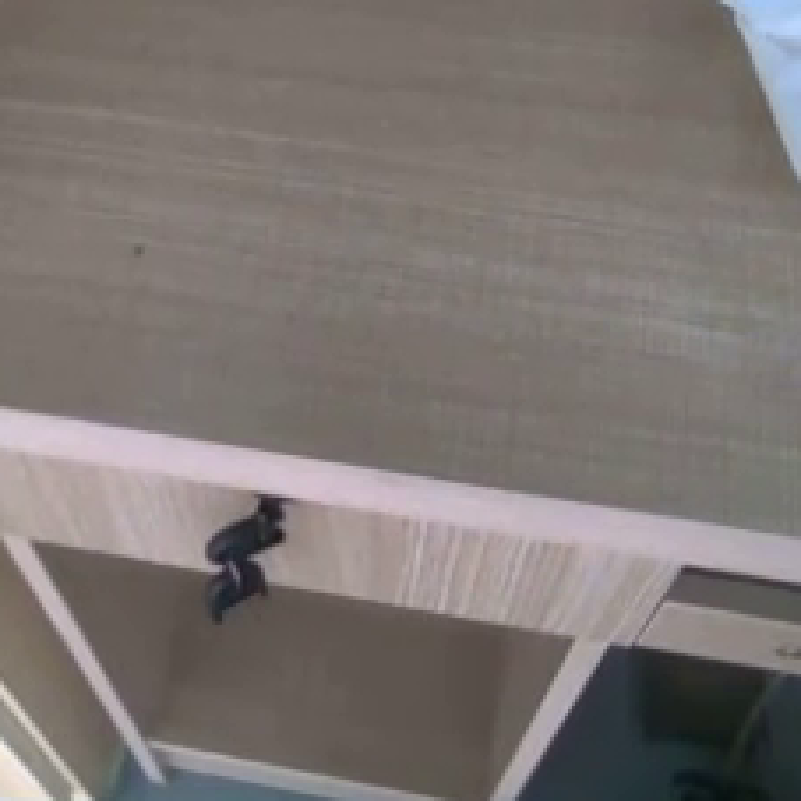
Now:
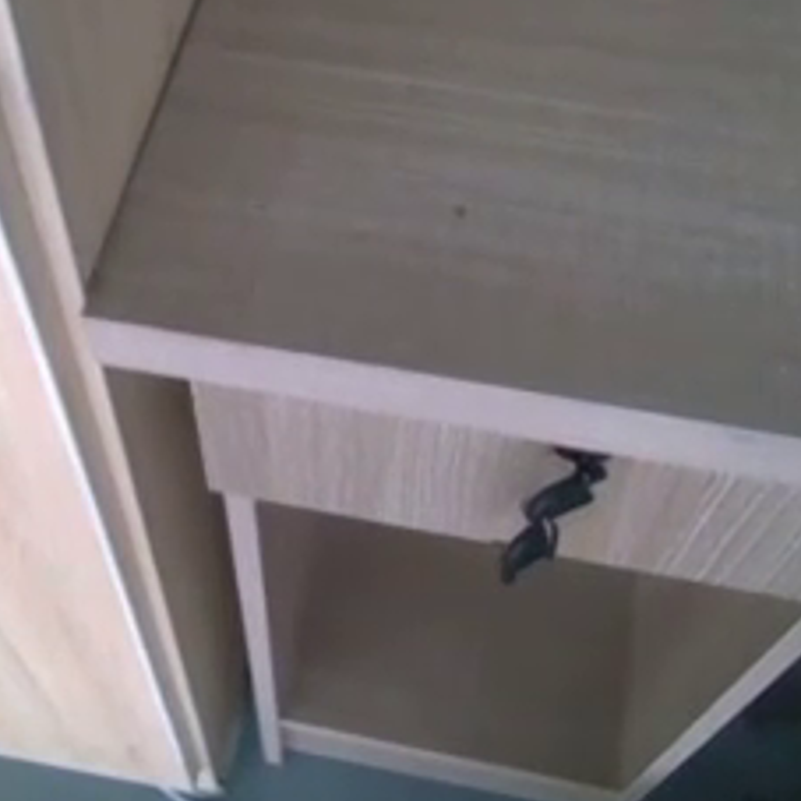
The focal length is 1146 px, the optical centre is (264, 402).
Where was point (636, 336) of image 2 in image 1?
[295, 375]
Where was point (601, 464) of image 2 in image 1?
[280, 505]
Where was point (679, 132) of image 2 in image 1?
[375, 162]
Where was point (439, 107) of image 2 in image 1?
[138, 143]
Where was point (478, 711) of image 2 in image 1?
[349, 730]
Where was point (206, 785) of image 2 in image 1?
out of view
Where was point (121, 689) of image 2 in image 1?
out of view
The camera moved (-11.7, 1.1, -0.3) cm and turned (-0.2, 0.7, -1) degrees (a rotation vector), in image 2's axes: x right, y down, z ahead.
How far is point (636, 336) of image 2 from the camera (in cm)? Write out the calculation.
In image 1: (295, 375)
Lens distortion: small
Corrected for the turn = (295, 375) rotated by (0.2, -0.7, 1) degrees = (281, 371)
Shift in x = 281 − 636 = -355 px
Pixels from centre = 281 − 264 = 17 px
Depth = (focal length × move right − pixels from centre × move ahead) / shift = (1146 × (-11.7) − 17 × (-0.3)) / (-355) = (-13408.2 − (-5.1)) / (-355) = -13403.1 / (-355) = 37.8 cm
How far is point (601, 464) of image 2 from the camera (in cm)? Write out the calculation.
In image 1: (280, 505)
Lens distortion: small
Corrected for the turn = (280, 505) rotated by (0.2, -0.7, 1) degrees = (264, 501)
Shift in x = 264 − 601 = -337 px
Pixels from centre = 264 − 264 = 0 px
Depth = (focal length × move right − pixels from centre × move ahead) / shift = (1146 × (-11.7) − 0 × (-0.3)) / (-337) = (-13408.2 − 0) / (-337) = -13408.2 / (-337) = 39.8 cm
